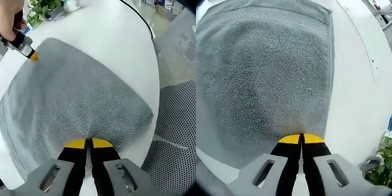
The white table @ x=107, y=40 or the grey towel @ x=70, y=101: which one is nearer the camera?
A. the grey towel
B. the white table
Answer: A
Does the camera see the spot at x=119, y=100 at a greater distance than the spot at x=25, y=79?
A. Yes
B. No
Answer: B
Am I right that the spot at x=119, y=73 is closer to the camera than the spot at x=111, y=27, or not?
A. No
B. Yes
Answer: B
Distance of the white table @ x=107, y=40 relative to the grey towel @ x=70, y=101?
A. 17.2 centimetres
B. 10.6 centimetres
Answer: A
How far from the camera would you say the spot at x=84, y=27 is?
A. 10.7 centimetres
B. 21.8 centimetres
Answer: B
